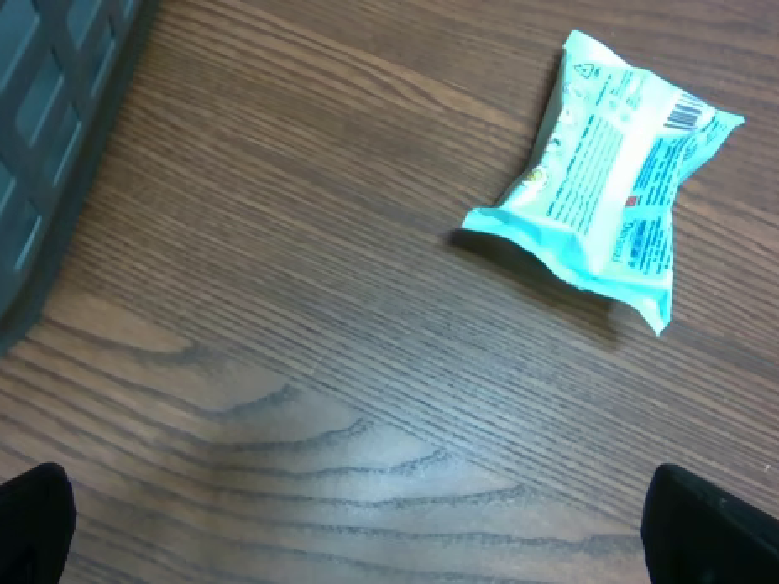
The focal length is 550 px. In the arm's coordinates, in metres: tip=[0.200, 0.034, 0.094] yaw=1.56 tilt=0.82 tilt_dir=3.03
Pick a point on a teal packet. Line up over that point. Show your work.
Teal packet: at (628, 136)
Where the gripper would land: (314, 500)
Offset right in the picture ~ 0.125 m
Offset up in the picture ~ 0.145 m
Picture right, in the arm's axes = (cos(yaw), sin(yaw)) = (cos(1.56), sin(1.56)) = (0.011, 1.000)
Picture up, in the arm's axes = (-sin(yaw), cos(yaw)) = (-1.000, 0.011)
Move = offset right * picture right + offset up * picture up = 0.125 * (0.011, 1.000) + 0.145 * (-1.000, 0.011) = (-0.144, 0.127) m
Target = tip + move = (0.200, 0.034) + (-0.144, 0.127) = (0.056, 0.161) m
Distance to move = sqrt((-0.144)**2 + 0.127**2) = 0.192 m
Lined up before moving (within 0.02 m)? 0.192 >= 0.02, so no
